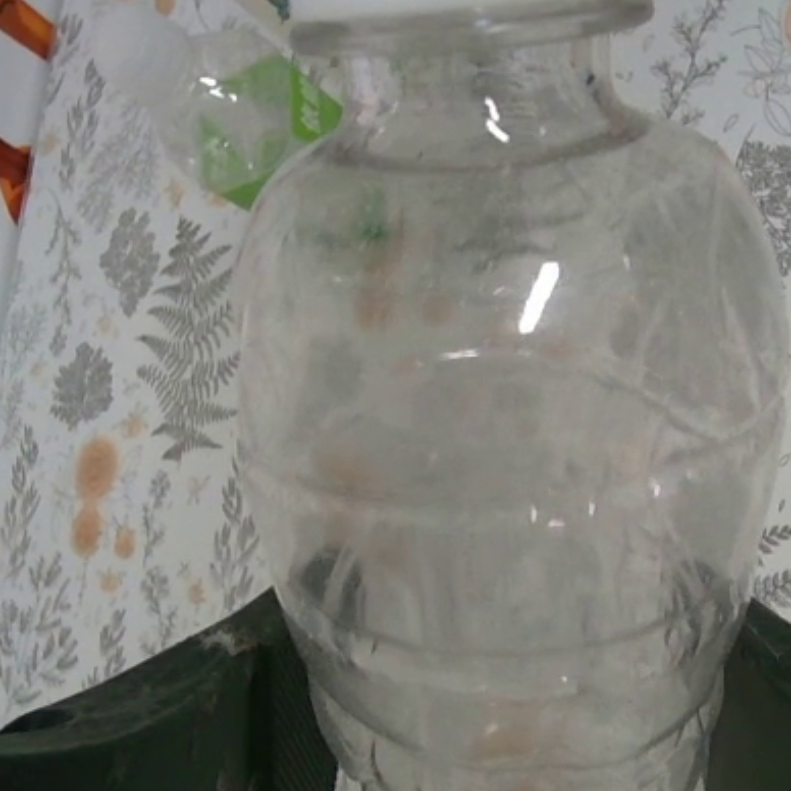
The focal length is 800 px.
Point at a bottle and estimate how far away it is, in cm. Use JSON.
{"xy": [229, 104], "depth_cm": 33.4}
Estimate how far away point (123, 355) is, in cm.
51.8
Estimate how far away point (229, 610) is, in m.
0.451
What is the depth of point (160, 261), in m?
0.513
